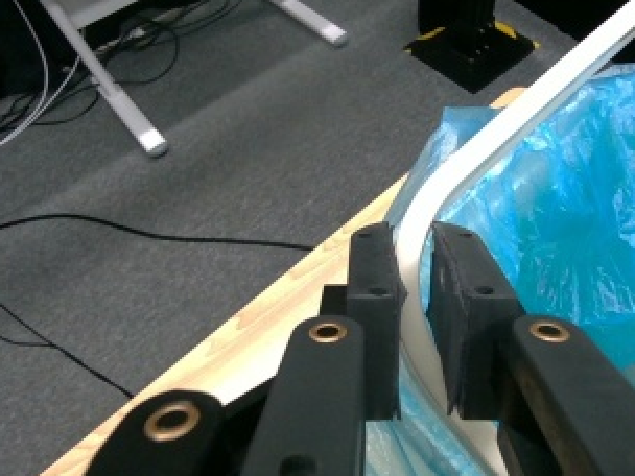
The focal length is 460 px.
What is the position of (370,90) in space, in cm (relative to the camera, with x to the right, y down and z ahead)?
(18.1, -49.1, 150.1)

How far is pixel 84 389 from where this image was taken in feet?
3.728

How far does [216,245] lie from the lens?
1.285 metres

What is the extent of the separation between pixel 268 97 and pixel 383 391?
5.171 ft

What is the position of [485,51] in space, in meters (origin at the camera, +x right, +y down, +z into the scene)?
(0.571, -0.635, 1.479)

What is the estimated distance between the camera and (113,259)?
1318 millimetres

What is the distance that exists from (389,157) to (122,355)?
35.01 inches

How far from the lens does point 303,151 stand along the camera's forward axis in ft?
4.629

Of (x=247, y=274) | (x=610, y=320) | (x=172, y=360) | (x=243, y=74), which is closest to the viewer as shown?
(x=610, y=320)

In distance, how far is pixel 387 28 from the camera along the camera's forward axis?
65.46 inches

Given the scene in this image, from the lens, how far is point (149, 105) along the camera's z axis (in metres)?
1.634

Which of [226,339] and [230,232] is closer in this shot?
[226,339]

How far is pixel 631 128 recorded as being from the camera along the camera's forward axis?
0.540 feet

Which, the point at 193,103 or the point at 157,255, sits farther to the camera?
the point at 193,103

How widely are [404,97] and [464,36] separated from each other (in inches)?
11.94

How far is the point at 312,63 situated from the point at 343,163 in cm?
48.3

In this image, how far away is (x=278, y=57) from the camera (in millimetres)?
1664
